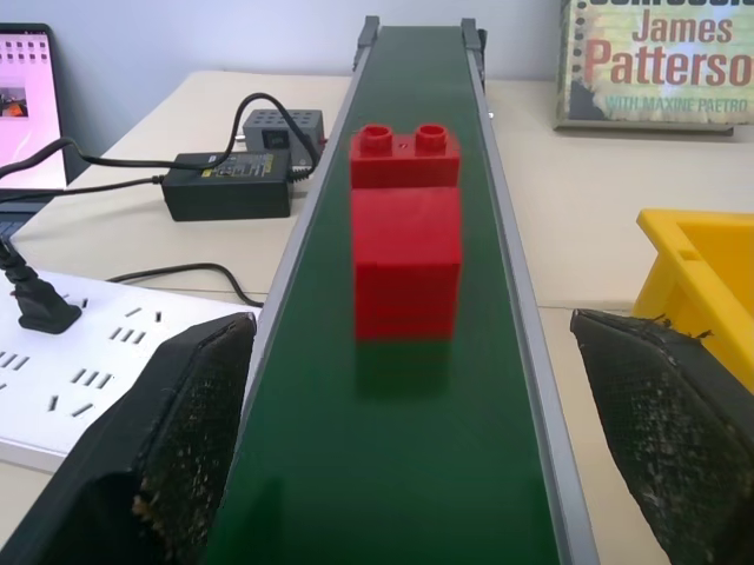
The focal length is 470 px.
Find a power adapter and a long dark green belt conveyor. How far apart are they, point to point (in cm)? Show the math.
Power adapter: pixel (247, 187), depth ≈ 32.3 cm
Long dark green belt conveyor: pixel (398, 452), depth ≈ 12.2 cm
Gap across the image ≈ 14.6 cm
Depth gap = 32.3 − 12.2 = 20.1 cm
Total distance = √(gap across the image² + depth gap²) = √(14.6² + 20.1²) = 24.8 cm
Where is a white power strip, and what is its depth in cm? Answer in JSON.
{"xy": [61, 379], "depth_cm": 20.0}
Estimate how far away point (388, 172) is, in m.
0.135
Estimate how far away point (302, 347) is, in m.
0.149
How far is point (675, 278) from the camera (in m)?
0.167
